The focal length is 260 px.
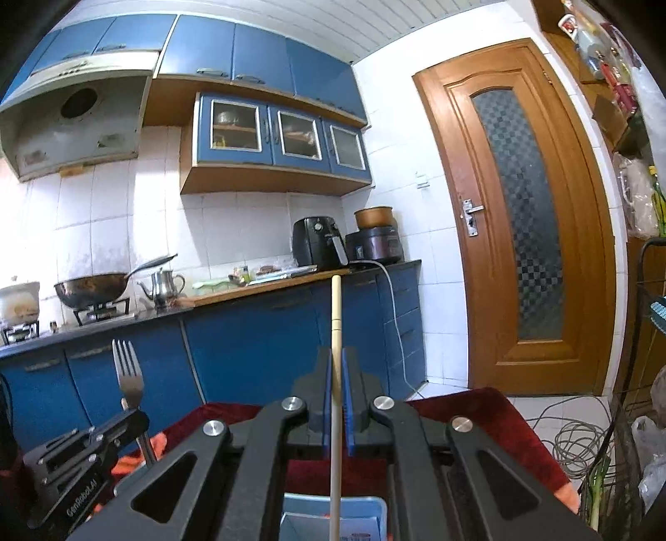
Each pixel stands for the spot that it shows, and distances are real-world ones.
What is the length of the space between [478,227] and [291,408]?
1251 mm

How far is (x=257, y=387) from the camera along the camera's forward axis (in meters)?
0.745

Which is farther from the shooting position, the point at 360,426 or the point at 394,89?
the point at 394,89

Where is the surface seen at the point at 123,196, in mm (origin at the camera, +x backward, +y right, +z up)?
(-820, -968, 428)

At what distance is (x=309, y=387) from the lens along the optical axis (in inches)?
3.61

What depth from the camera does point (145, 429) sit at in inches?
5.11

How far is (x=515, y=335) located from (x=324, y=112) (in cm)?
157.3

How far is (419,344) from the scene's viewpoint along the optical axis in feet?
4.702

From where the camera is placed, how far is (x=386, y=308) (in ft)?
3.968

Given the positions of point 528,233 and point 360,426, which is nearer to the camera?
point 360,426

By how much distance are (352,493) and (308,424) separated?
0.219 metres

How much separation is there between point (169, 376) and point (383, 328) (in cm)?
93.0

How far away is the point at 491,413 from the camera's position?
0.909 ft

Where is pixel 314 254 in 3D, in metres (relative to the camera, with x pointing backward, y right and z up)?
(-1.174, -0.088, 0.159)

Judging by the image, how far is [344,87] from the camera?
1288 mm

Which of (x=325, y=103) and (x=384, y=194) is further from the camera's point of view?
(x=384, y=194)

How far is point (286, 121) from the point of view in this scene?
1085mm
